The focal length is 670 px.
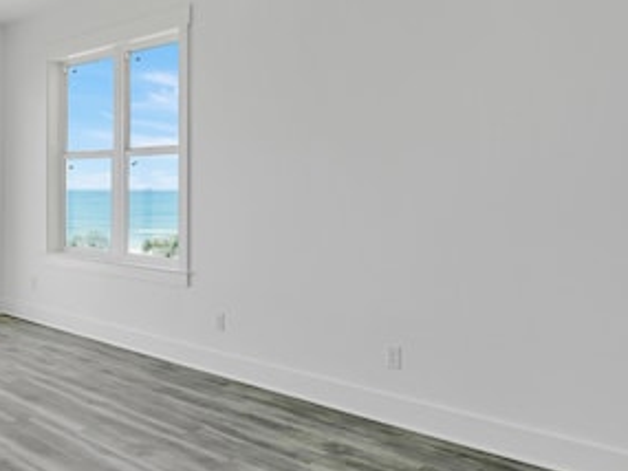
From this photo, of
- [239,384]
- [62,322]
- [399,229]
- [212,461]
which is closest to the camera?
[212,461]

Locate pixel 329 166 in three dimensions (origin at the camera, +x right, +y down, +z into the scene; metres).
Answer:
(0.07, -0.39, 3.79)

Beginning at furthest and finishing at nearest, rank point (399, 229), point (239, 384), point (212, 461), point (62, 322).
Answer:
point (62, 322) → point (239, 384) → point (399, 229) → point (212, 461)

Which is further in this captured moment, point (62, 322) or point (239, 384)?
point (62, 322)

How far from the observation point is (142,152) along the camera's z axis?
488 centimetres

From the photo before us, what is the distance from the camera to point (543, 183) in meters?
3.13

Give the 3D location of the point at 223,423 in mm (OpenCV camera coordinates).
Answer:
(-477, 957, 3469)

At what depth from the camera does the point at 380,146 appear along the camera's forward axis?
359cm

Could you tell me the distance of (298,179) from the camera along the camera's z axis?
3921 mm

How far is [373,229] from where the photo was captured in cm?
364

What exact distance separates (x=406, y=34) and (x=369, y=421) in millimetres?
2001

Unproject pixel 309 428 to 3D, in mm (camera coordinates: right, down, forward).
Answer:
(-43, 959, 3481)

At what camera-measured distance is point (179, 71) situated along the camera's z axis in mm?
4484

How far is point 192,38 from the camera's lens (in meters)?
4.39

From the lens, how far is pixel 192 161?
4.47 metres

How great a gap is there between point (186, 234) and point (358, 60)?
1.68m

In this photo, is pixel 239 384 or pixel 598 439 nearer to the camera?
pixel 598 439

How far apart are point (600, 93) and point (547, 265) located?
756 mm

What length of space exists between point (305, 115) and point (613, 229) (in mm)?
1677

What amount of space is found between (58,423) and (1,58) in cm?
399

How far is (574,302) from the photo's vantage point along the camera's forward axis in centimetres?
309

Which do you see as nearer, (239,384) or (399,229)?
(399,229)

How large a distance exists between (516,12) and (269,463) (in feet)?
7.51
